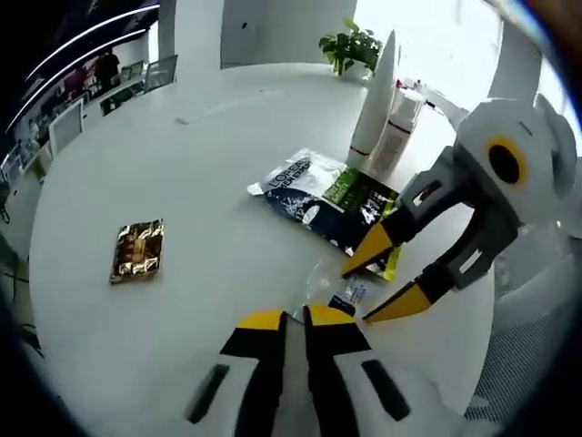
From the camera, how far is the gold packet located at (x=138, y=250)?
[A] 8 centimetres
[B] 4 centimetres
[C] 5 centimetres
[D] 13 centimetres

D

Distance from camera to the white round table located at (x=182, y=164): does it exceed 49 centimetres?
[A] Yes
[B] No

B

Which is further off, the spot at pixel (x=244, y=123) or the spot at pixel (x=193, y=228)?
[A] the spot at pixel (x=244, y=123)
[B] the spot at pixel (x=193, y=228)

A

